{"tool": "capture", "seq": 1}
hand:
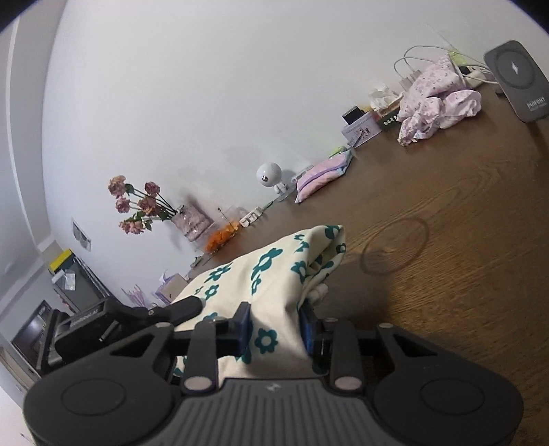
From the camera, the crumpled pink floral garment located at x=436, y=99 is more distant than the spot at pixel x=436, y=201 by 125 mm.
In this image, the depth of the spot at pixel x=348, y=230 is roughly 324 mm.
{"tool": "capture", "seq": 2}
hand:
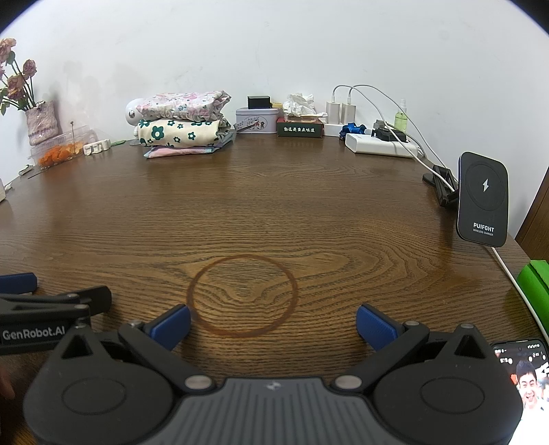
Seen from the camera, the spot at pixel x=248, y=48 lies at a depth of 524 mm.
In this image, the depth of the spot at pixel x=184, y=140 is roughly 422 mm.
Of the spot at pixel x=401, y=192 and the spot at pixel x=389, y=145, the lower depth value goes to the spot at pixel x=401, y=192.
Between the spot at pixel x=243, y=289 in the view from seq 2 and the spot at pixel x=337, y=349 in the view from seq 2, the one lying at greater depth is the spot at pixel x=243, y=289 in the view from seq 2.
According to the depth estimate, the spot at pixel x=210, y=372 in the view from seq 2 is 126 mm from the camera.
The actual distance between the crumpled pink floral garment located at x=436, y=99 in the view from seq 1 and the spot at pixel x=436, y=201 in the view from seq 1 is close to 264 mm.
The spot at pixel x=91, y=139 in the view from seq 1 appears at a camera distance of 1236 mm.
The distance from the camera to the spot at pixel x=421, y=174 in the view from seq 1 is 289 mm.
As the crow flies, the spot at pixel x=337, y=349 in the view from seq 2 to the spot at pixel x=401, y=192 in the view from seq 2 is 263 mm.
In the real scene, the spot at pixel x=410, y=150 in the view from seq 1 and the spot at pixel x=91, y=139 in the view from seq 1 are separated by 1653 mm, point to point.
